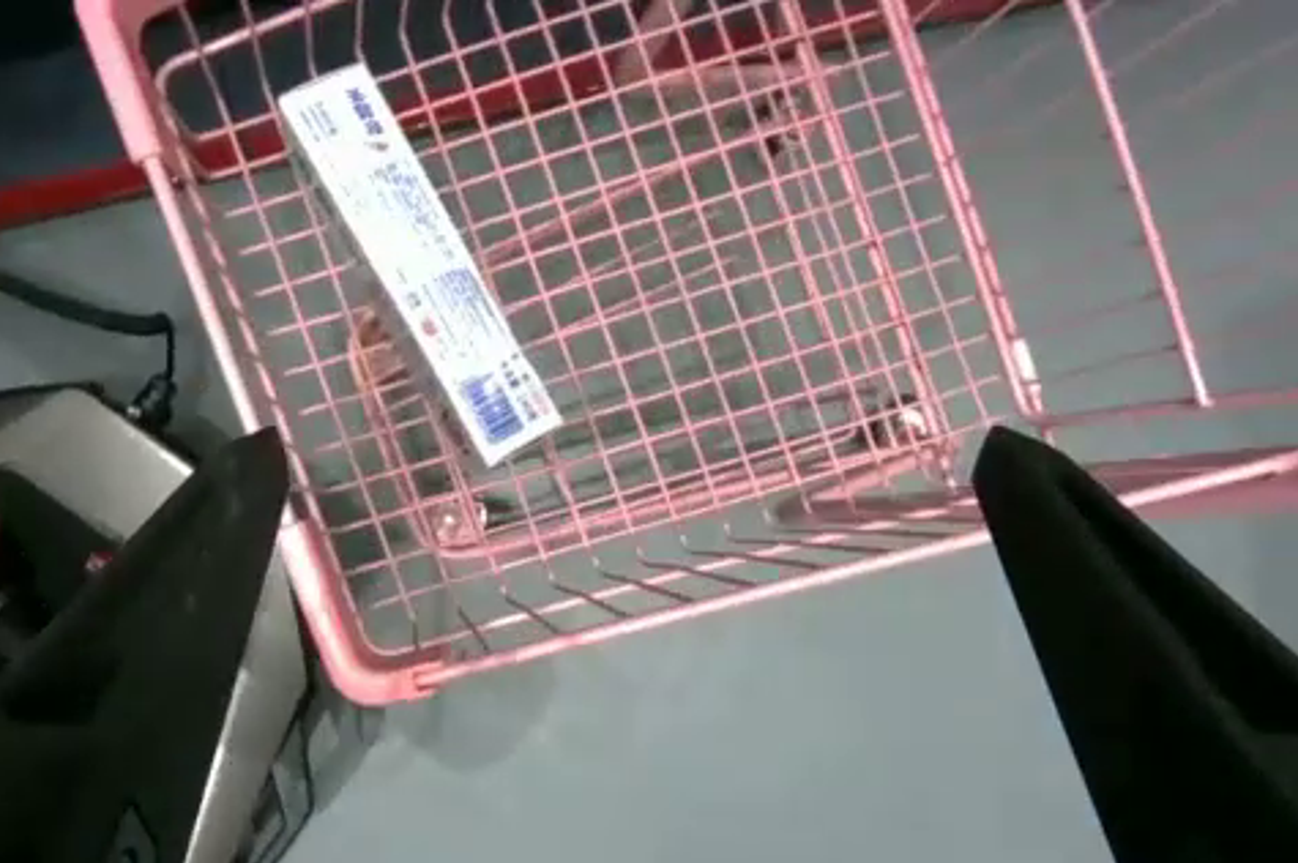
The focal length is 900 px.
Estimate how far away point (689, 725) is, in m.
1.080
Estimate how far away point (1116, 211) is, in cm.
114.5
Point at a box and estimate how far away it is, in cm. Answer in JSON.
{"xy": [419, 263], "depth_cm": 41.8}
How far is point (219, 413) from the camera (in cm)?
104.6
